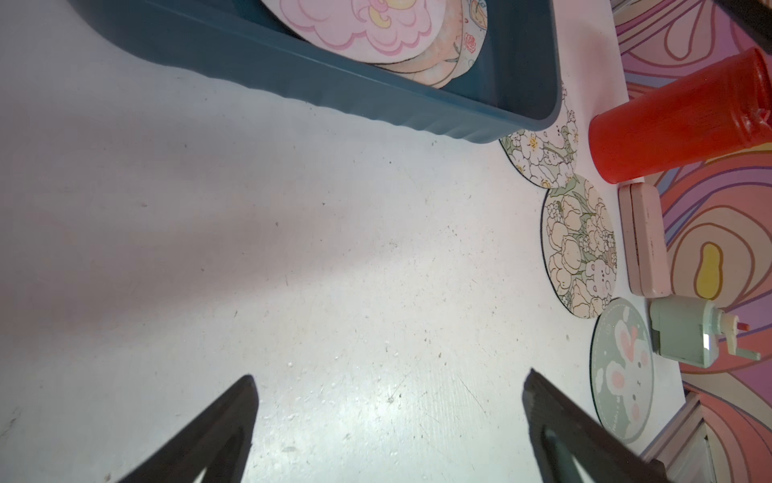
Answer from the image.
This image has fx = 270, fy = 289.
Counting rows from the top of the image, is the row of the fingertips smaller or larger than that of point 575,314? Larger
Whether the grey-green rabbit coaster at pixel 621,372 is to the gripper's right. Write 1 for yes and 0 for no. 1
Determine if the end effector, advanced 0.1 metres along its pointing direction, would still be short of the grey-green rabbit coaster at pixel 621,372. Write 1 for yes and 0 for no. 1
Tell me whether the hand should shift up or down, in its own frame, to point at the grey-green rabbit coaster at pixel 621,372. Down
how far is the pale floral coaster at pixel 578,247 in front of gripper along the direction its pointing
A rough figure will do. 0.25 metres
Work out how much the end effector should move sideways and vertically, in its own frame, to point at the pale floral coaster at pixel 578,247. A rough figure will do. Right: 0.25 metres / down: 0.08 metres
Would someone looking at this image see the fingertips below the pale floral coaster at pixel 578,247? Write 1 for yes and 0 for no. 1
